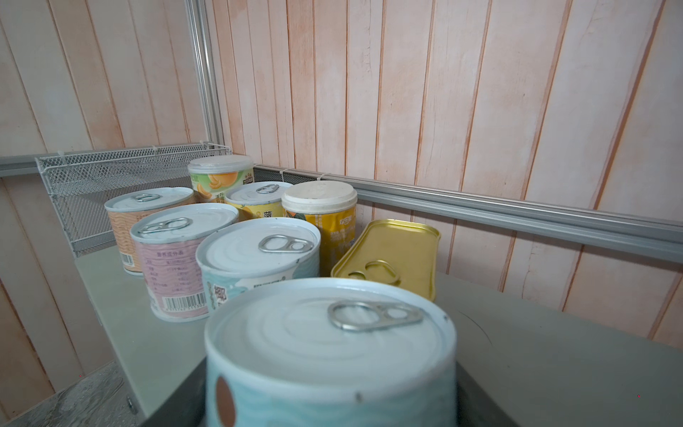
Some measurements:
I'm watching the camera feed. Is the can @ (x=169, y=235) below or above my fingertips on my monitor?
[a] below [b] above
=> [b] above
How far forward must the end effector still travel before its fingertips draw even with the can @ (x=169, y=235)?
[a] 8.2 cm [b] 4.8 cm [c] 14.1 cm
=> [a] 8.2 cm
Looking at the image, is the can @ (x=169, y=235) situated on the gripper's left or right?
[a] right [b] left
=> [b] left
